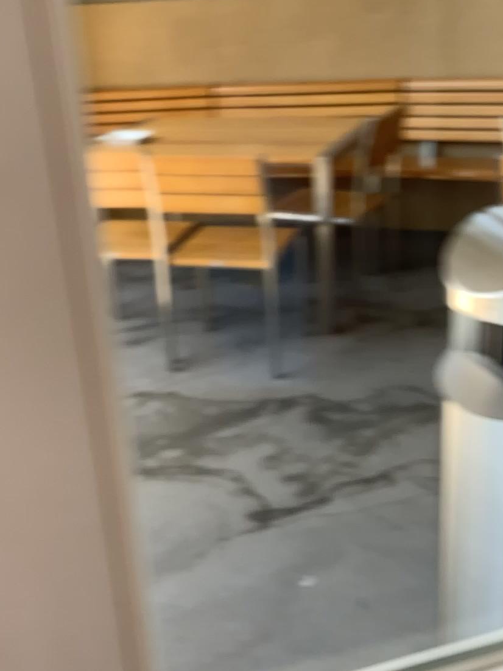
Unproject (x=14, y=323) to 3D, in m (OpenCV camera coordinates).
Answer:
(-0.13, -0.01, 0.55)

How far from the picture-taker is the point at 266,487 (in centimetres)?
301

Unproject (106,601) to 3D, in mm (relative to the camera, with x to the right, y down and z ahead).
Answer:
(-93, 172, 626)

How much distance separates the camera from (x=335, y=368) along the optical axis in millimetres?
3753

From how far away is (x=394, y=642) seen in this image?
4.43 feet

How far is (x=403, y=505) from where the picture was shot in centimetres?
288

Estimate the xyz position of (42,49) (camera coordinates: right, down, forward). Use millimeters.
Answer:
(-111, -152, 529)

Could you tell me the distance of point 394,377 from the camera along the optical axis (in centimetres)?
372

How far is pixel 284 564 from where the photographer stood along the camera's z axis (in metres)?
2.60

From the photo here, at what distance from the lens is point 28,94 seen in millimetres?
521

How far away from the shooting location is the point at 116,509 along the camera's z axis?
2.02 feet

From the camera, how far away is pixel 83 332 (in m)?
0.56
